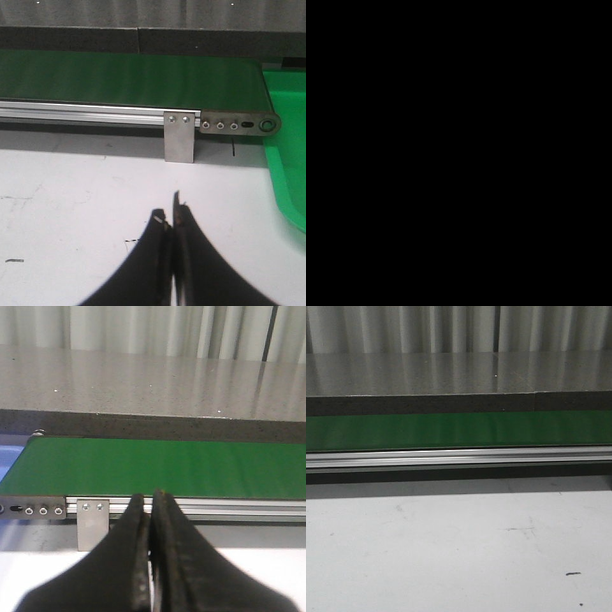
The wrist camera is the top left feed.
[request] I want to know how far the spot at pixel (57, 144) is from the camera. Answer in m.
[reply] 0.404
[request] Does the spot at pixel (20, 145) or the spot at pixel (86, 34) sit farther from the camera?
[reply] spot at pixel (86, 34)
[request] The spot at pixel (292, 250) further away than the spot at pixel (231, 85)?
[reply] No
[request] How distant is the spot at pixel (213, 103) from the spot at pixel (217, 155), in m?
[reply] 0.071
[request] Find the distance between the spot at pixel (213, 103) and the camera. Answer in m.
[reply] 0.331
